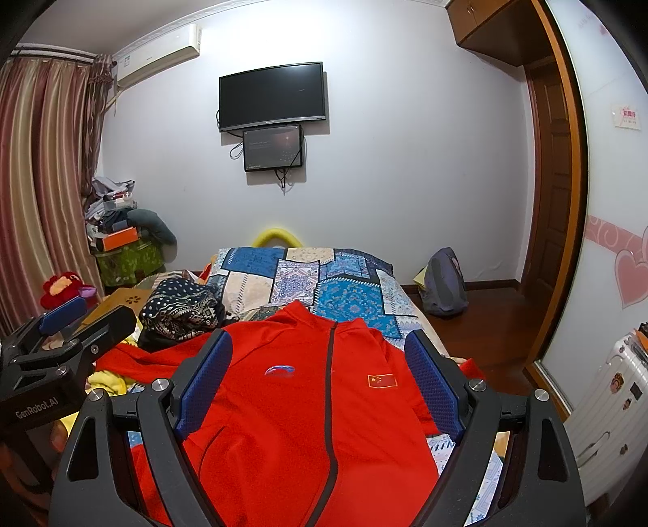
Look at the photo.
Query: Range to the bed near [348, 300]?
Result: 0.783 m
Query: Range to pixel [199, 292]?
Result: 0.681 m
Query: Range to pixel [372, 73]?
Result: 1.276 m
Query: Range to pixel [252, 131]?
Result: 1.414 m
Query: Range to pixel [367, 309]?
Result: 0.761 m
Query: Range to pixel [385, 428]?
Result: 0.329 m
